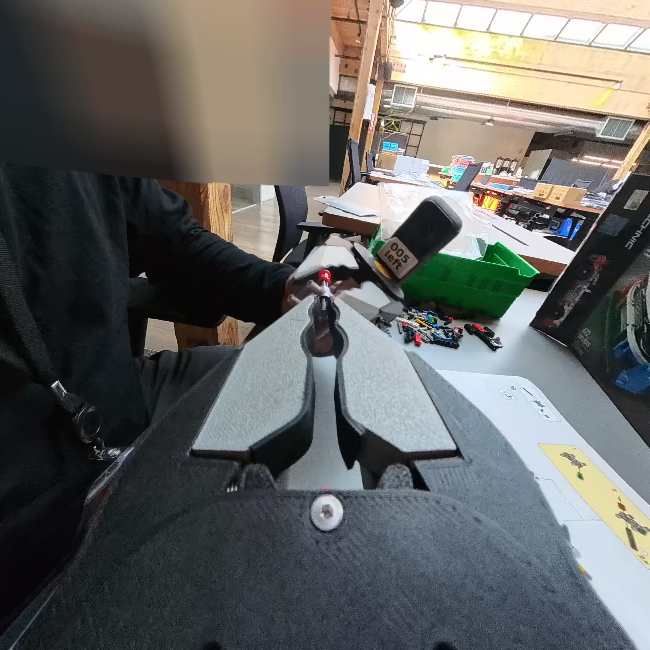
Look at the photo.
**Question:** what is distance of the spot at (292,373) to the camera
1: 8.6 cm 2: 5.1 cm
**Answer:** 1: 8.6 cm

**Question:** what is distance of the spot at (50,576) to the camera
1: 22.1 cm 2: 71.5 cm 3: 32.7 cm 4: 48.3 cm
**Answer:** 1: 22.1 cm

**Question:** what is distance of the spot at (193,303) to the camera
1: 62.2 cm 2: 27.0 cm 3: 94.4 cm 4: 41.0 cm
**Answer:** 4: 41.0 cm

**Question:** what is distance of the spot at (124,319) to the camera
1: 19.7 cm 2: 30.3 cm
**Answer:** 2: 30.3 cm

